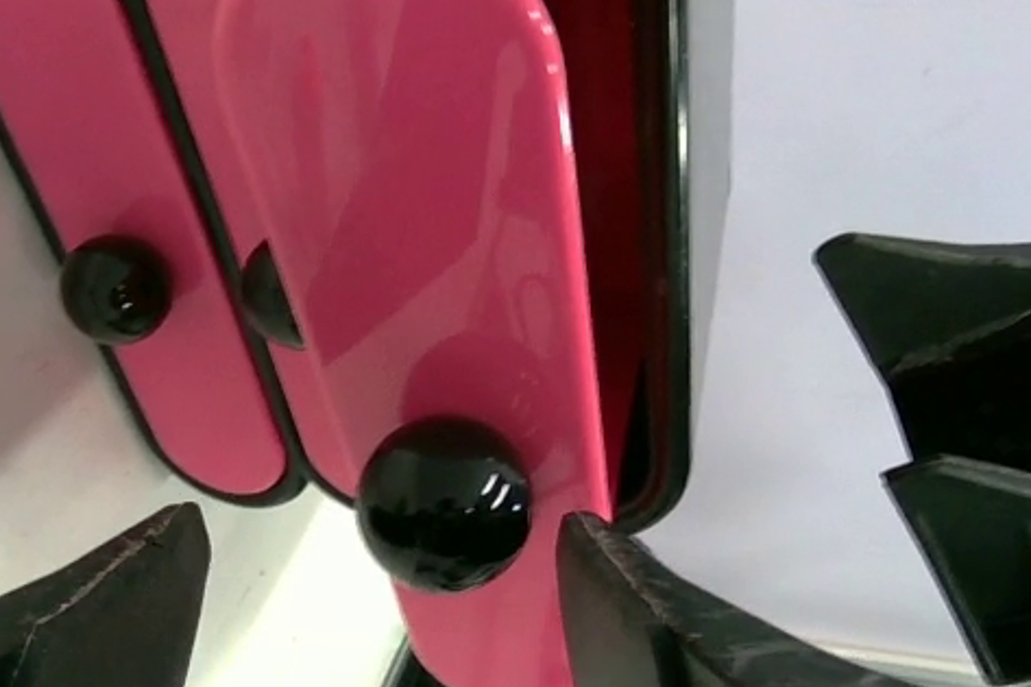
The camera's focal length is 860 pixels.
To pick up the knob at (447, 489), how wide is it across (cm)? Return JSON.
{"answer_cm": 2.9}
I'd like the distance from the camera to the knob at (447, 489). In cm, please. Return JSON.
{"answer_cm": 13.5}
